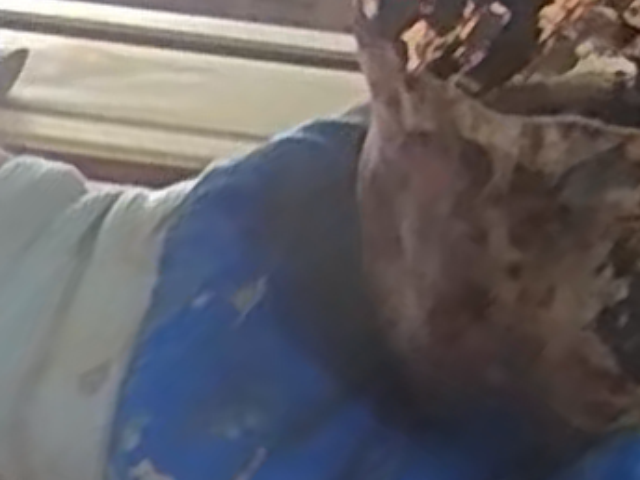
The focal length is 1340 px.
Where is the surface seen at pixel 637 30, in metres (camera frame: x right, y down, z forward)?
(0.065, -0.043, 0.271)

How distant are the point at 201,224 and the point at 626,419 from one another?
0.309 ft

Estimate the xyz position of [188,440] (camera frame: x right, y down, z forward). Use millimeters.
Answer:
(-24, 37, 250)

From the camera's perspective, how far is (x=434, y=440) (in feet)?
0.835

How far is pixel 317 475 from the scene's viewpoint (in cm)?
24.9

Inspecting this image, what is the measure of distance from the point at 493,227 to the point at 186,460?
79mm

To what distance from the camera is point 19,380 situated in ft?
0.867

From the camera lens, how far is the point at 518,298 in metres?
0.210

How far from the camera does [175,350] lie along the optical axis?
255 mm

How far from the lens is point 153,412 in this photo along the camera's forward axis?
25.1 centimetres

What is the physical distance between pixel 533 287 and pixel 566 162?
25 mm

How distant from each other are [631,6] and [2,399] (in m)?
0.145

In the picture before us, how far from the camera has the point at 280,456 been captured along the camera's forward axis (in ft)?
0.820

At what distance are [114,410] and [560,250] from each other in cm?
9.5

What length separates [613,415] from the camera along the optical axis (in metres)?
0.216

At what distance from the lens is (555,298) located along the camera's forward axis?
8.15 inches

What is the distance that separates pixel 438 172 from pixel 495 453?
68 millimetres

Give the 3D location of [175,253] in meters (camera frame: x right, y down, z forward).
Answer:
(-0.027, 0.003, 0.263)
